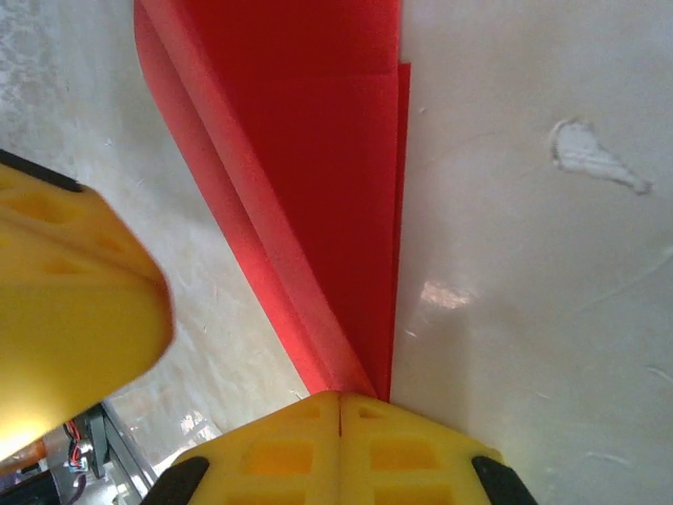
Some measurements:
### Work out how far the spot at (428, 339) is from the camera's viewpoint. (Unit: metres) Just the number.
0.075

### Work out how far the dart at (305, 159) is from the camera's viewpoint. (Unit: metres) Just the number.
0.085

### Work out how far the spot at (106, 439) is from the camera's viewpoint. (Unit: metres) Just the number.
0.308

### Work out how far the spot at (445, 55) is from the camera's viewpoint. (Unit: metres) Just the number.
0.062

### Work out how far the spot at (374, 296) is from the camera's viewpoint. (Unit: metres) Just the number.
0.080

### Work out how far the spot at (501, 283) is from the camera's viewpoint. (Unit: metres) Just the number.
0.063

